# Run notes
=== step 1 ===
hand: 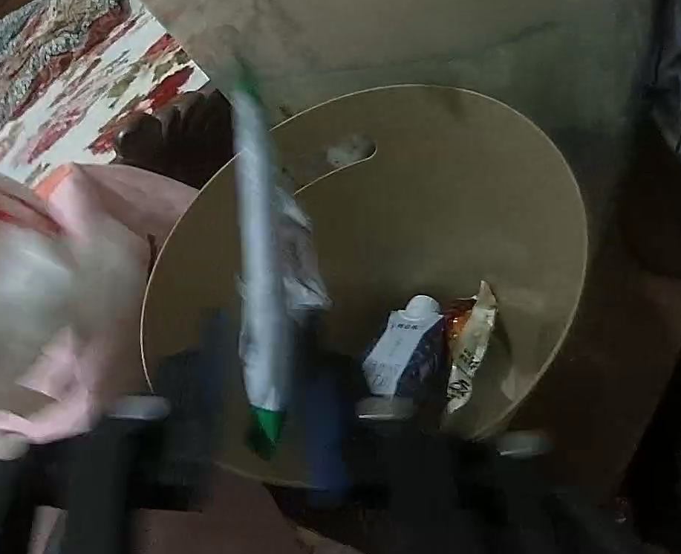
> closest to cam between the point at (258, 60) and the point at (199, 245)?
Closer: the point at (199, 245)
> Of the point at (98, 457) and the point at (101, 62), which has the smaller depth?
That would be the point at (98, 457).
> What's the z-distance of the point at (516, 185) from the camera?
That's 21.9 centimeters.
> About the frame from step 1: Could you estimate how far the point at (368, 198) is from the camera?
30.0 centimeters, roughly.
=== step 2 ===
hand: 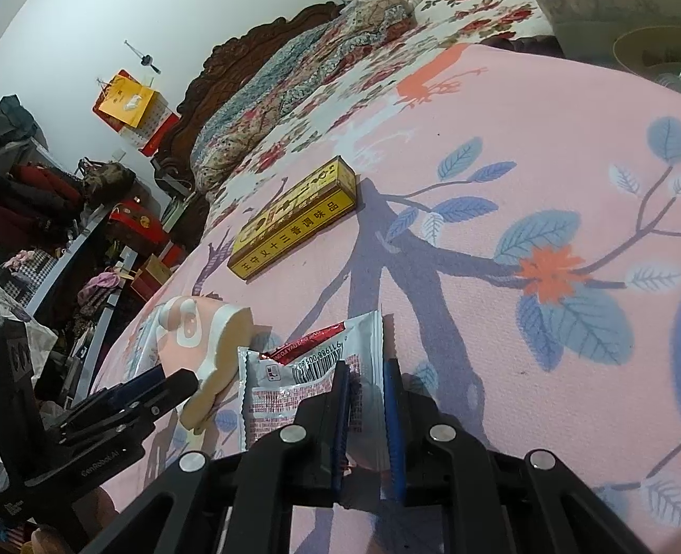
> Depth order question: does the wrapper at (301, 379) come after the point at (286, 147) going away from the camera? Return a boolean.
false
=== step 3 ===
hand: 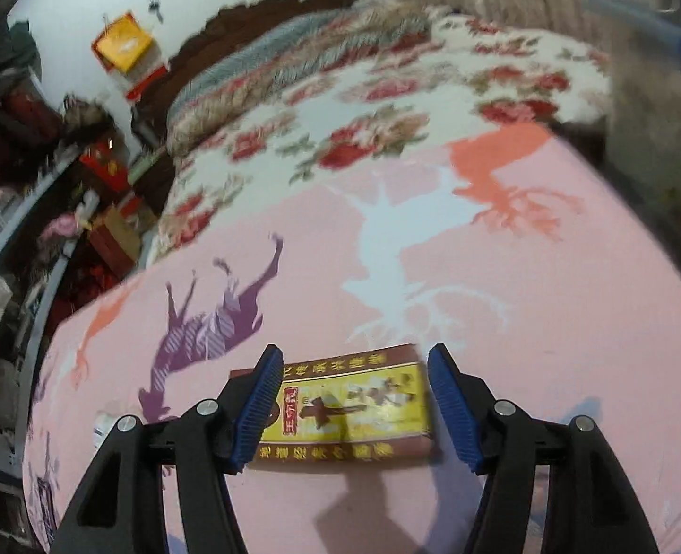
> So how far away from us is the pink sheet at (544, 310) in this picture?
It's roughly 14.9 centimeters from the lens.
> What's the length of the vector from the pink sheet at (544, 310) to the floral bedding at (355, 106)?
Close to 65.6 centimeters.
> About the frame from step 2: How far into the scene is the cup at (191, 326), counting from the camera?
21.8 centimeters, roughly.
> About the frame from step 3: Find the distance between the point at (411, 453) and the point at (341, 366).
Straight line: 5.9 centimeters.
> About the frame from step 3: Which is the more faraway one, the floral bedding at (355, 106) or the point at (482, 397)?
My answer is the floral bedding at (355, 106).
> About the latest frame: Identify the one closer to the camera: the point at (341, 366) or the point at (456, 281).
The point at (341, 366) is closer to the camera.
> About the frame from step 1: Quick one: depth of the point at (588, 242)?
Roughly 14.9 centimeters from the viewpoint.
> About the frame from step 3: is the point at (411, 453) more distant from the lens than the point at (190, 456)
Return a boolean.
true
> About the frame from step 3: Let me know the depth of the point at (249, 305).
About 24.7 centimeters from the camera.
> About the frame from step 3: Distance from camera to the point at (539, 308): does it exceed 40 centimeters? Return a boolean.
false
